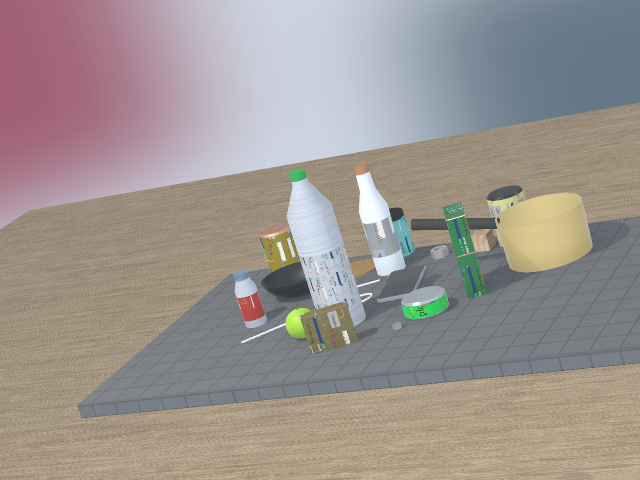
**Question:** Not the pixel distance, the real one: how far is the phone seen at (401, 283) from the spot at pixel (547, 263) in metres? Round it. Digits only.
**Answer:** 0.3

**Question:** please estimate depth for the cube seen at (483, 240)
Measure in metres. Round it. Digits only.
**Answer:** 3.4

**Question:** Depth reading at the bowl seen at (287, 282) in metres? Round it. Digits only.
**Answer:** 3.5

**Question:** Find the depth of the phone seen at (401, 283). Measure in metres. Round it. Digits only.
**Answer:** 3.3

**Question:** In terms of distance to the camera, which is greater: the spot at pixel (547, 263) or the spot at pixel (587, 209)?
**Answer:** spot at pixel (587, 209)

**Question:** For this image, determine the depth of the pot seen at (538, 238). Measure in metres. Round it. Digits only.
**Answer:** 3.2

**Question:** What distance is the spot at pixel (173, 466) from the camera at in metres? Round it. Digits only.
**Answer:** 5.3

**Question:** Tell me the distance from the viewpoint to the spot at pixel (473, 289). Measure in metres. Round it. Digits only.
**Answer:** 3.1

